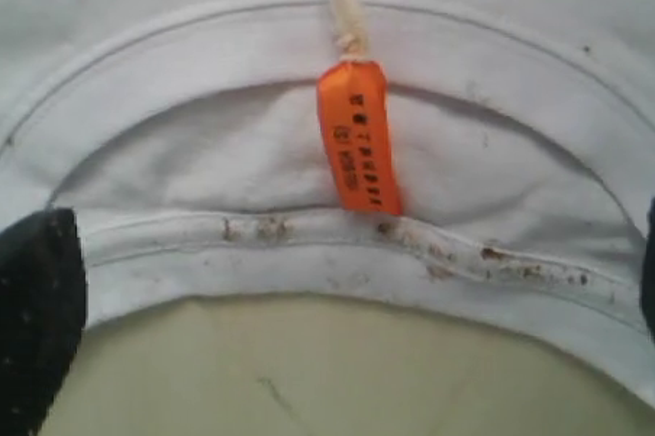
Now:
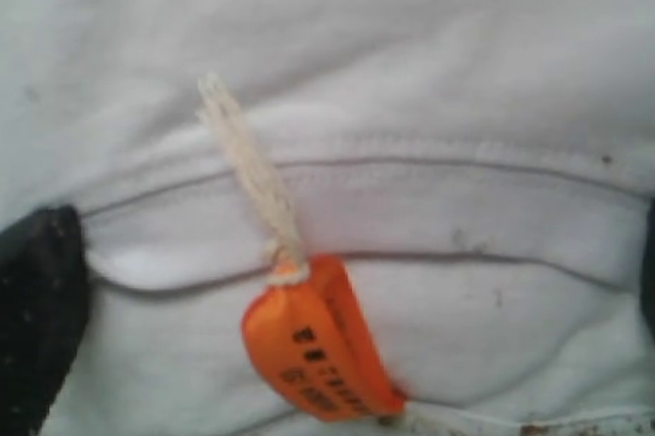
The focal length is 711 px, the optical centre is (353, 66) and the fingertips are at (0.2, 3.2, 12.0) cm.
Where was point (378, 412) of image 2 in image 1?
[384, 207]
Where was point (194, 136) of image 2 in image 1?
out of view
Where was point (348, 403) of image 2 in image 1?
[367, 181]
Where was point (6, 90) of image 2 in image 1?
out of view
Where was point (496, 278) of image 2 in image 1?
[490, 127]
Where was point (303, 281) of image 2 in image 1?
[366, 62]
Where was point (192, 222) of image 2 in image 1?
[286, 35]
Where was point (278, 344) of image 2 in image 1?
[339, 102]
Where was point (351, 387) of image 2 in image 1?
[374, 162]
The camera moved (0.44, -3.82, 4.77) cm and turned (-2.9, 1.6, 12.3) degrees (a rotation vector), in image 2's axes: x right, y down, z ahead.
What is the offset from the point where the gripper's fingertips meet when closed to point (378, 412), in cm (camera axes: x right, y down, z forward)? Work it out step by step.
In image 1: (384, 207)
Lens distortion: small
Corrected for the turn = (384, 207) rotated by (2.9, -1.6, -12.3) degrees = (389, 162)
Shift in y = 162 - 412 = -250 px
Pixels from centre = 162 - 66 = 96 px
Depth = (focal length · move down - pixels from centre · move ahead) / shift = (711 · (-3.82) - 96 · 4.77) / (-250) = (-2716.02 - 457.92) / (-250) = -3173.94 / (-250) = 12.7 cm
Right of the camera = (x - centre x) · depth / focal length = (378 - 353) · 12.7 / 711 = 0.4 cm
Down from the camera = (y - centre y) · depth / focal length = (412 - 66) · 12.7 / 711 = 6.2 cm
From the fingertips = (right, down, depth) - fingertips = (0.4, 6.2, 12.7) - (0.2, 3.2, 12.0) = (0.2, 3.0, 0.7) cm
Would closing now pinch that exact spot? no
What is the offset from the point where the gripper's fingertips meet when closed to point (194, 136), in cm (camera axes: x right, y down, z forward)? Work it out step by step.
In image 1: out of view, so can't triangulate
Depth by eye ≈ 11.5 cm
Right of the camera = (x - centre x) · depth / focal length = (194 - 353) · 11.5 / 711 = -2.6 cm
Down from the camera = (y - centre y) · depth / focal length = (136 - 66) · 11.5 / 711 = 1.1 cm
From the fingertips = (right, down, depth) - fingertips = (-2.6, 1.1, 11.5) - (0.2, 3.2, 12.0) = (-2.8, -2.1, -0.5) cm
Would closing now pinch that exact spot? no
